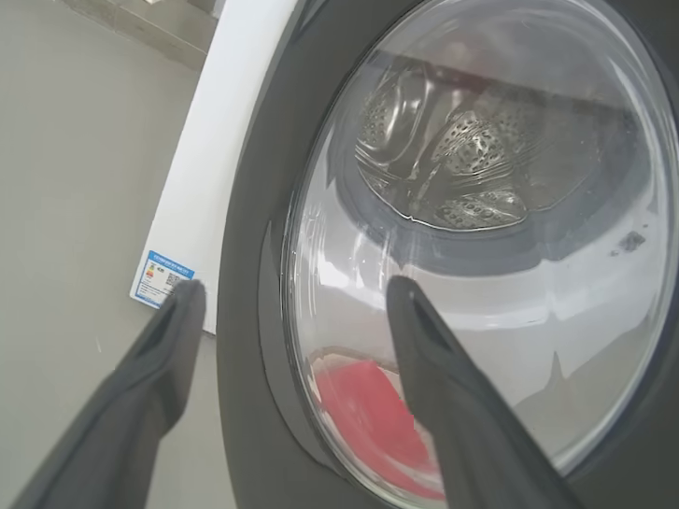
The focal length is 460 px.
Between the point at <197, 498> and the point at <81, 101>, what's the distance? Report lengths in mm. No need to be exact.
Approx. 805 mm

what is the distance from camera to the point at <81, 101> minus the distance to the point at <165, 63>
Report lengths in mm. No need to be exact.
Approx. -213 mm

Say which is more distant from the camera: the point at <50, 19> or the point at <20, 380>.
The point at <50, 19>

